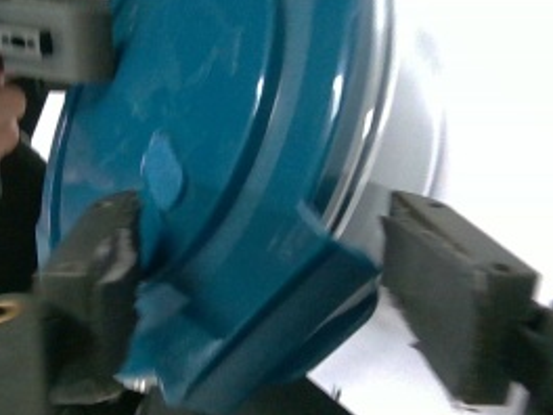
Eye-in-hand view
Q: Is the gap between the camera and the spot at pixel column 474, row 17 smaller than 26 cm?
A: yes
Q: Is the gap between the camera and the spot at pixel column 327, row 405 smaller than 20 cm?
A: yes
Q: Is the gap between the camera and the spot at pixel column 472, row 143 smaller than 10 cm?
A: no
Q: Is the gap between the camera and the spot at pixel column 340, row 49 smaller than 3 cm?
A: no
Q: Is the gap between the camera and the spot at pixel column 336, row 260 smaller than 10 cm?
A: yes
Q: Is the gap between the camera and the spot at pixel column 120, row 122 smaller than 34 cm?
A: yes
